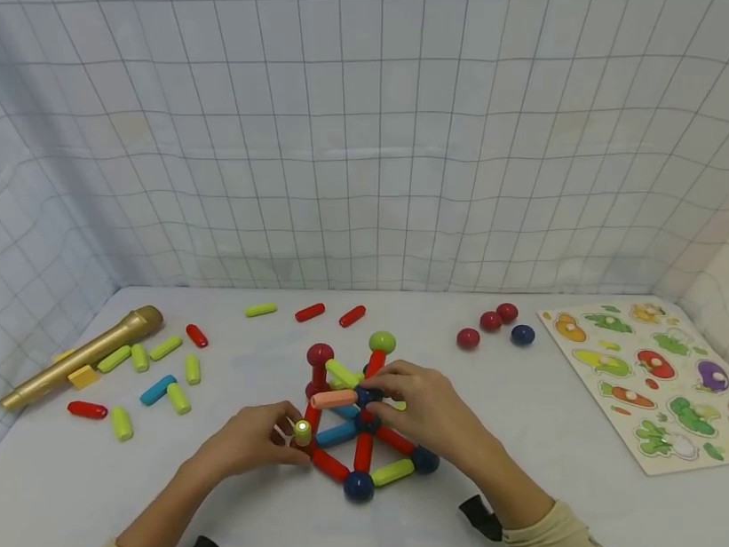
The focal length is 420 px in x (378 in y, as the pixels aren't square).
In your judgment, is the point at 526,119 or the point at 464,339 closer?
the point at 526,119

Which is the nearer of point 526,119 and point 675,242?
point 526,119

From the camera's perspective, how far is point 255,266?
2.379 ft

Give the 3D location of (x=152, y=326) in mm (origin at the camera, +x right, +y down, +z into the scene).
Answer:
(-339, 95, 675)

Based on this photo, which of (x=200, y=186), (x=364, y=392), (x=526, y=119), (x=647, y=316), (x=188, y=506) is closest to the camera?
(x=188, y=506)

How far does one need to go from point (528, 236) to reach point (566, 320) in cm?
17.0

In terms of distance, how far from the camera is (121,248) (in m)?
0.712

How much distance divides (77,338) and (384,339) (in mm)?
514

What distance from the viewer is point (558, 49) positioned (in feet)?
1.605

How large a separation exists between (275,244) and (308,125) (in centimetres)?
22.1

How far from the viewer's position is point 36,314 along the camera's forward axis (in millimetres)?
590

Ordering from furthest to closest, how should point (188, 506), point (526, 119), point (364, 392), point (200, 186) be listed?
point (200, 186), point (526, 119), point (364, 392), point (188, 506)

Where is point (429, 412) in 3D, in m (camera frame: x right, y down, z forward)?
(0.060, 0.143, 0.392)

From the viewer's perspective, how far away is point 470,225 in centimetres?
64.8

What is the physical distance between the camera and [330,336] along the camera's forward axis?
0.684 metres

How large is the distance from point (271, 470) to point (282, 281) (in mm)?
349

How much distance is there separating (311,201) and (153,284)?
1.205 feet

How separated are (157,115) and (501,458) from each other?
58.7 cm

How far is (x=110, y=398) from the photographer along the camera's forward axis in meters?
0.577

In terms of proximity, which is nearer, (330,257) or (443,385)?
(443,385)

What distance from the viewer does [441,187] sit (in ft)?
1.987

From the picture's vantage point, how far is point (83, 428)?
545 mm

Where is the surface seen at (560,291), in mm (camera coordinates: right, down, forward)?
(348, 37, 760)
